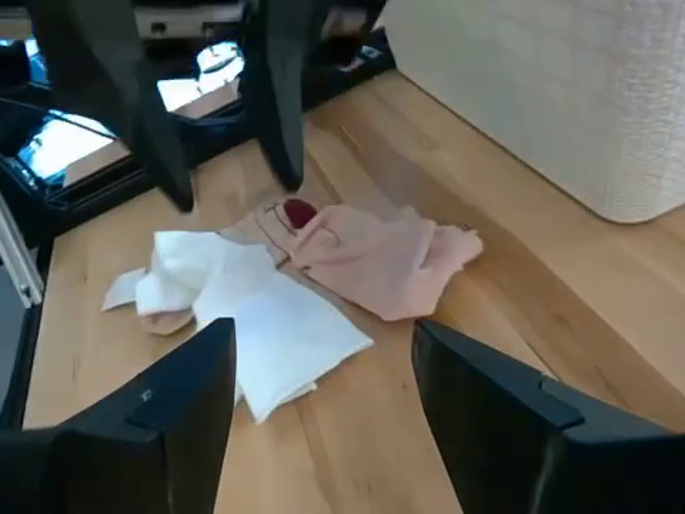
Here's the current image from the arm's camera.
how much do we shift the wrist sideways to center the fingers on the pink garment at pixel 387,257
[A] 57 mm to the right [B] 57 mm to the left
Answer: A
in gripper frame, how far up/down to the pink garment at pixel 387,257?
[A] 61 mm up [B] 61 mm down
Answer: B
